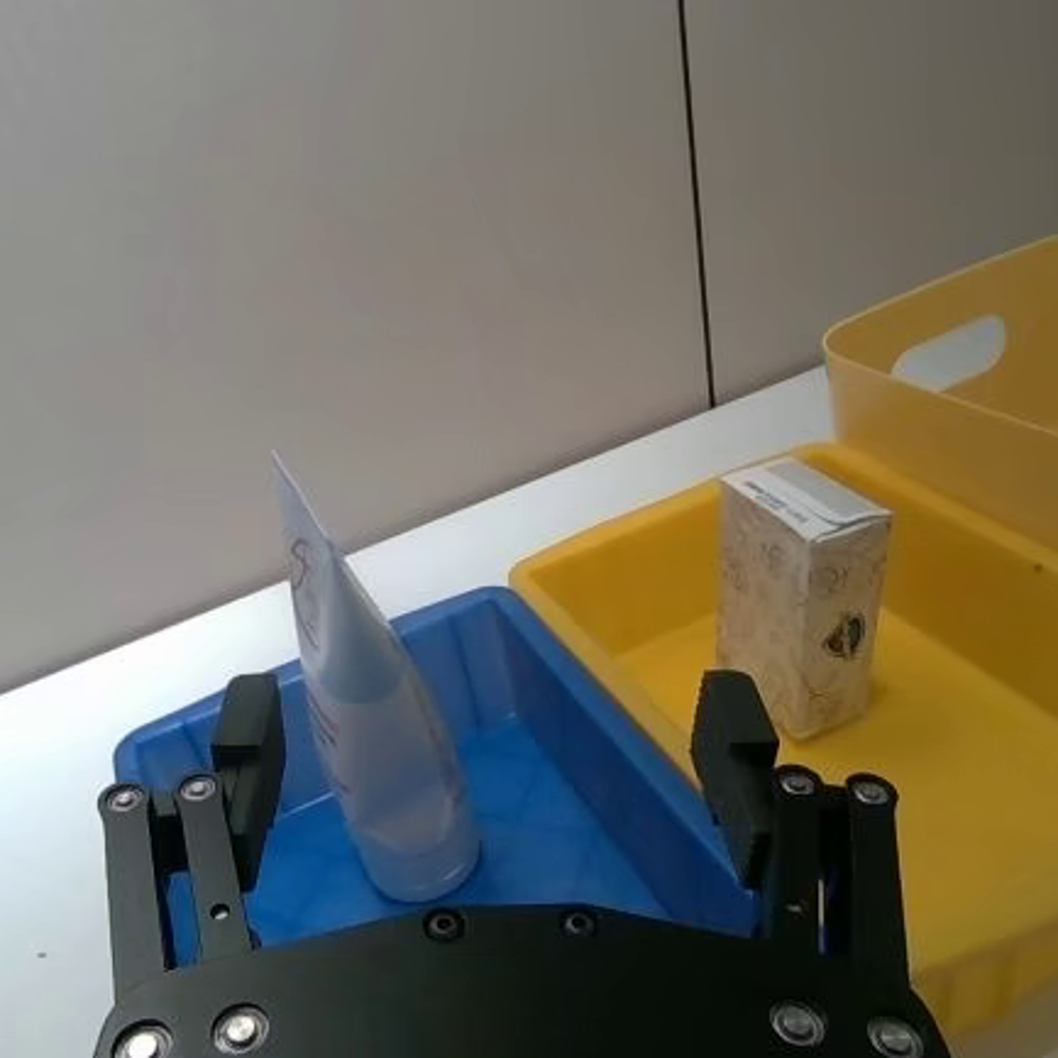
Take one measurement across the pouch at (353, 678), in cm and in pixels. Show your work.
True span ≈ 3.1 cm
Edge pixels: (309, 696), (409, 656)
Span in the image = √((409 - 309)² + (696 - 656)²) = 108 px
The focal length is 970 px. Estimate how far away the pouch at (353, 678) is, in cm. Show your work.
Distance = focal length × true span / span in the image = 970 × 3.1 / 108 = 27.8 cm
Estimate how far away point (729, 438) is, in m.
0.648
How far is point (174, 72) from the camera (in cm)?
41.1
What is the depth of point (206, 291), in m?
0.464
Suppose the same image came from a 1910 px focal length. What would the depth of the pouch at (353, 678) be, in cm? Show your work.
Distance = focal length × true span / span in the image = 1910 × 3.1 / 108 = 54.8 cm
